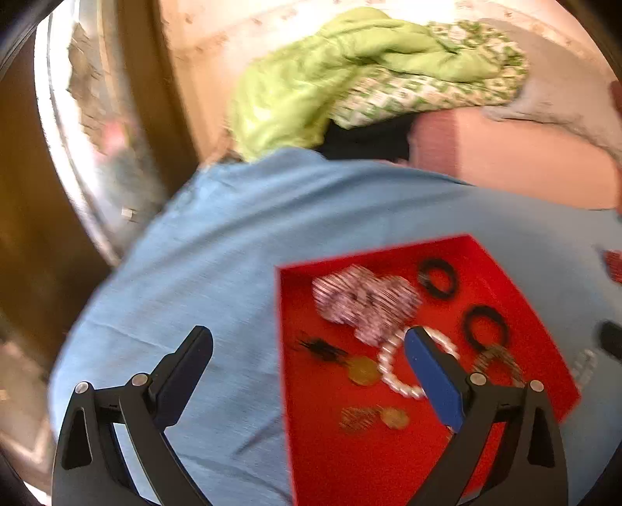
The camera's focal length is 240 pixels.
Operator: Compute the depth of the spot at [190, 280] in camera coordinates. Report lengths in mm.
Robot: I'd estimate 283 millimetres.
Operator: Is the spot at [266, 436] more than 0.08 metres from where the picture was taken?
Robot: yes
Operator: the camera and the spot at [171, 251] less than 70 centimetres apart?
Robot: yes
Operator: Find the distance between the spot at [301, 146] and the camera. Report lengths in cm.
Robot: Around 51.6 centimetres.
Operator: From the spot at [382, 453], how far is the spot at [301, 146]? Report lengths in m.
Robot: Looks like 0.566 metres.
